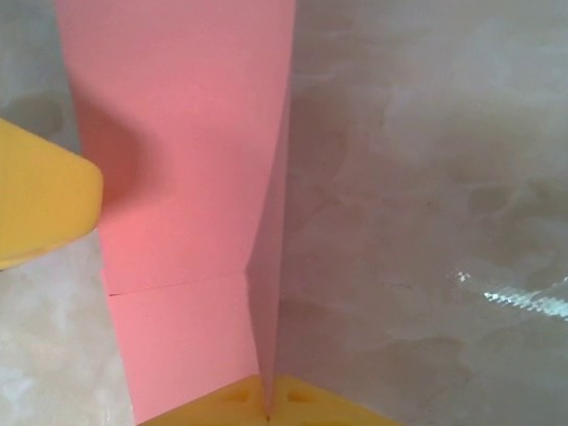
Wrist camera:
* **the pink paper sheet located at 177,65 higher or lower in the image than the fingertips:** higher
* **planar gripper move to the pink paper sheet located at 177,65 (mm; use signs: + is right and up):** [-27, +66]
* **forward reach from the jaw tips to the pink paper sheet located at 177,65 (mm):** 61
